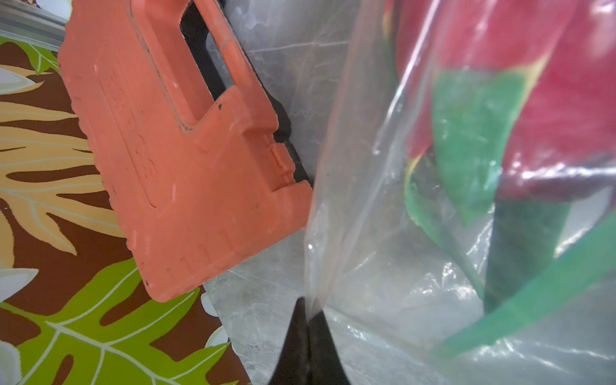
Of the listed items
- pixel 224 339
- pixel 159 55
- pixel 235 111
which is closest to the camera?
pixel 235 111

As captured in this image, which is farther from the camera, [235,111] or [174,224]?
[174,224]

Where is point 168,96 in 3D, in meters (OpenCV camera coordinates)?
(-0.095, -0.060, 0.147)

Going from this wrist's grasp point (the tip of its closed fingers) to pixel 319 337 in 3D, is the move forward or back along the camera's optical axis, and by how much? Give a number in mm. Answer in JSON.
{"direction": "back", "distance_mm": 24}

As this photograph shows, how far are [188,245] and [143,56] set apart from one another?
132 millimetres

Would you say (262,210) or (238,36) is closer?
(262,210)

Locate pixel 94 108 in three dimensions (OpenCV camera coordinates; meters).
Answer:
(-0.199, -0.072, 0.201)

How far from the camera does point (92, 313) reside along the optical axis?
0.22 meters

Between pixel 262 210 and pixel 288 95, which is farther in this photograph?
pixel 288 95

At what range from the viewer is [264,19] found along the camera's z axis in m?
0.17

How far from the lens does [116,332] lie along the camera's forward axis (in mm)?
221

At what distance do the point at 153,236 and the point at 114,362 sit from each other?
134 millimetres

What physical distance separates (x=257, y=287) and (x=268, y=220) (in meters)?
0.12

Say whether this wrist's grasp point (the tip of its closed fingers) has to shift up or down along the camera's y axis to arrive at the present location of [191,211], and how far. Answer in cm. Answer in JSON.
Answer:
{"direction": "up", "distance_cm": 3.6}

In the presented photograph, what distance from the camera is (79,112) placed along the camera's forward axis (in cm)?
21.6

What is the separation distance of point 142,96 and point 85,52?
98 mm

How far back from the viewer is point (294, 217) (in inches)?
4.86

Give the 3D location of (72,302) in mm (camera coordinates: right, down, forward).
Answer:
(-231, 103, 211)

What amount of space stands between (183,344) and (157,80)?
0.27m

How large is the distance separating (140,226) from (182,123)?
10.9 cm

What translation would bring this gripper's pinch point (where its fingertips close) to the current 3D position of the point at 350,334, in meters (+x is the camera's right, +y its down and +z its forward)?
(0.033, 0.053, 0.070)

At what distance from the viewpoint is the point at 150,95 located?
0.16 m

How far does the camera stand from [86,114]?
8.29 inches

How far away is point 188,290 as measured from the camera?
18.4cm

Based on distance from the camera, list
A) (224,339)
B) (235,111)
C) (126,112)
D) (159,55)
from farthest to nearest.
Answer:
(224,339) > (126,112) > (159,55) > (235,111)

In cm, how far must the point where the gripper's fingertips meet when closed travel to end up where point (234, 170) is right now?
8.3

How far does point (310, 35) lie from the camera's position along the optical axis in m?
0.15
